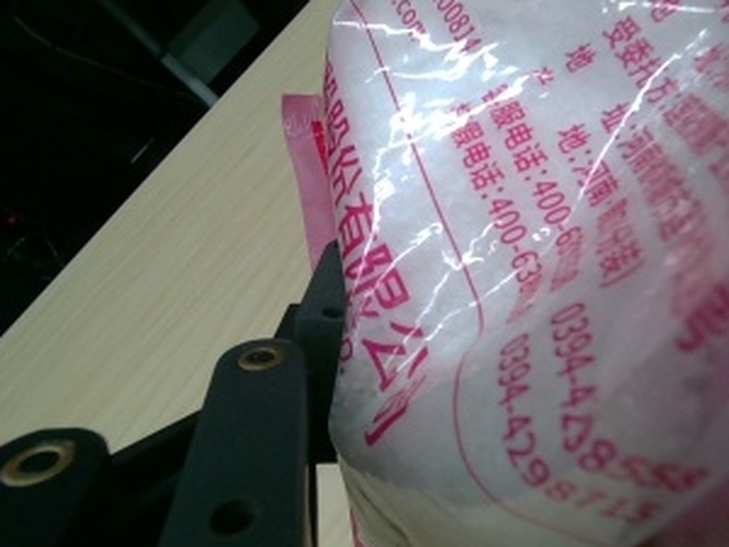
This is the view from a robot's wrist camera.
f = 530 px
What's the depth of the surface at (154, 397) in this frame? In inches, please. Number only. 12.2
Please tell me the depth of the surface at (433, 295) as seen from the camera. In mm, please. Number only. 87
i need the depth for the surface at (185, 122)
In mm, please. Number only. 1905
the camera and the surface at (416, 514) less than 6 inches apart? yes
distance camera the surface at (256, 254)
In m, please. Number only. 0.323
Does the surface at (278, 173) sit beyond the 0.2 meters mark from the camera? yes
